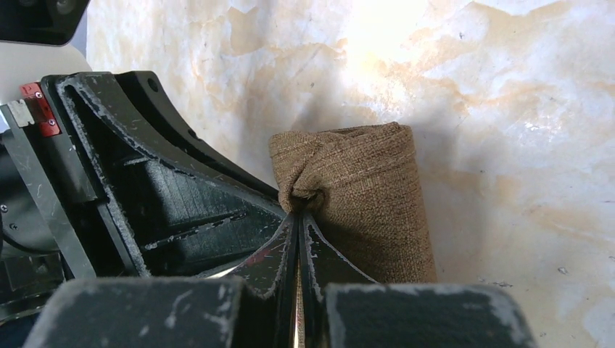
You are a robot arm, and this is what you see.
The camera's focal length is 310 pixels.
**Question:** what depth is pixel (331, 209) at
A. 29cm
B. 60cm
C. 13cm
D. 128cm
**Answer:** C. 13cm

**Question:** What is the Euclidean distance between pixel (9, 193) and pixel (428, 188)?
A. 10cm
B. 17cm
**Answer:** B. 17cm

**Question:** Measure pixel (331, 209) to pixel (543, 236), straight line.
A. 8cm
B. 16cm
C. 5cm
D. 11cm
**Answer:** A. 8cm

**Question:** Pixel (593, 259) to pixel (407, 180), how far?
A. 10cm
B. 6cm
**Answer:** B. 6cm

